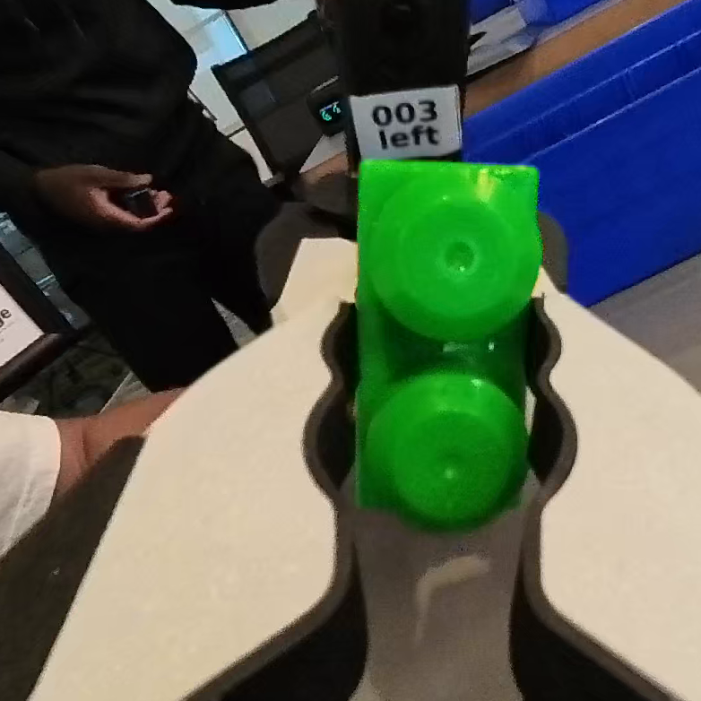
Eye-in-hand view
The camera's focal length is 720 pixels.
Q1. distance from camera to the spot at pixel (437,650)?
(1) 10.6 inches (2) 5.9 inches
A1. 1

Q2. distance from camera to the spot at pixel (238,463)?
(1) 2.2 inches (2) 5.9 inches (3) 3.6 inches
A2. 3

Q3. distance from camera to the spot at pixel (77,150)?
(1) 69.4 inches (2) 35.9 inches
A3. 2

Q4. distance from camera to the spot at pixel (618,148)?
(1) 26.4 inches (2) 14.8 inches (3) 83.3 inches (4) 46.9 inches
A4. 2

Q5. distance from camera to the spot at pixel (507,590)?
(1) 6.1 inches (2) 33.1 inches (3) 18.9 inches (4) 10.8 inches
A5. 4

Q6. distance from camera to the spot at pixel (328,468)?
(1) 4.1 inches (2) 13.3 inches (3) 2.2 inches (4) 7.4 inches
A6. 1

